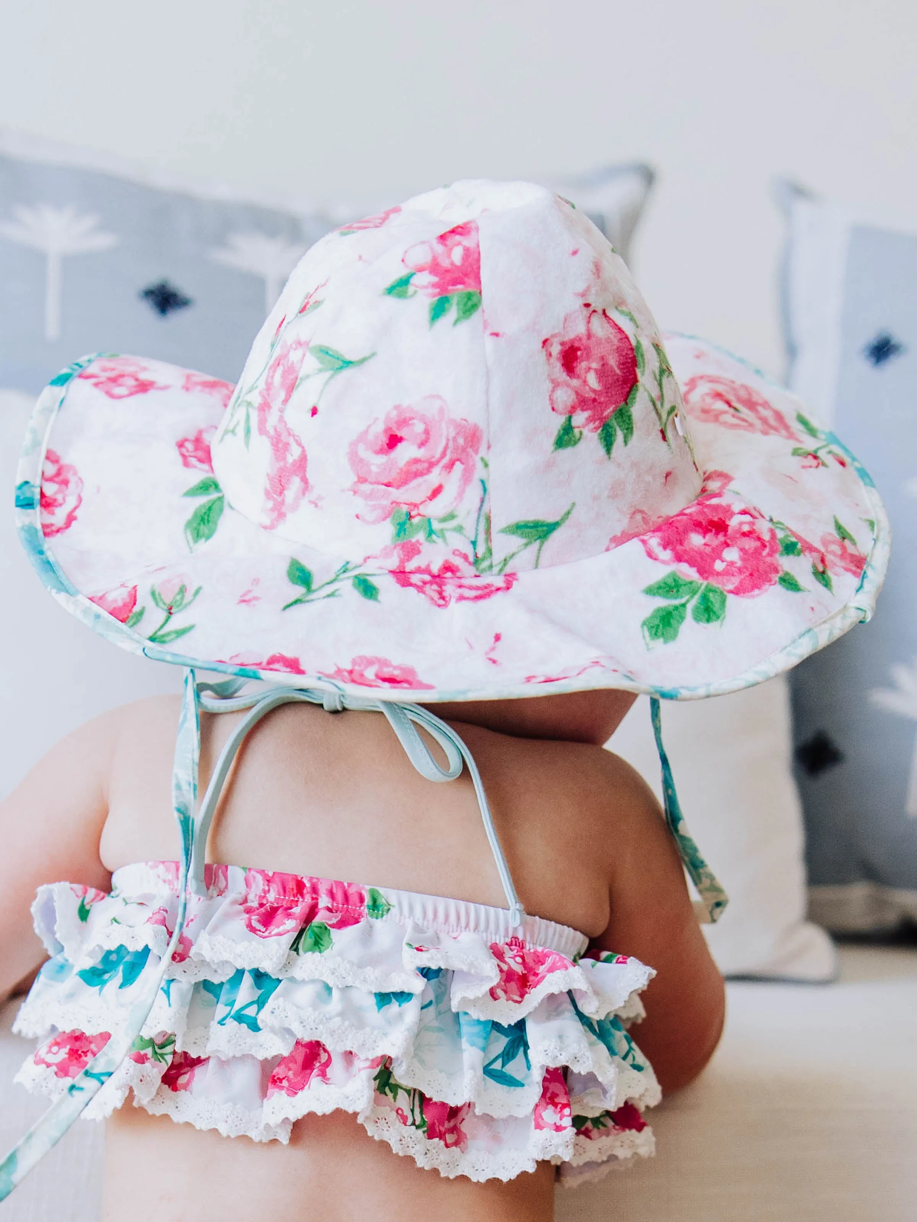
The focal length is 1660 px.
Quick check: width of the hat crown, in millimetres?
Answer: 161mm
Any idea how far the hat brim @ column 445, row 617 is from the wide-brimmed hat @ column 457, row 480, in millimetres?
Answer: 51mm
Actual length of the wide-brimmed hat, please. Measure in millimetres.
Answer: 310mm
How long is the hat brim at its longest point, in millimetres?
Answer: 309mm
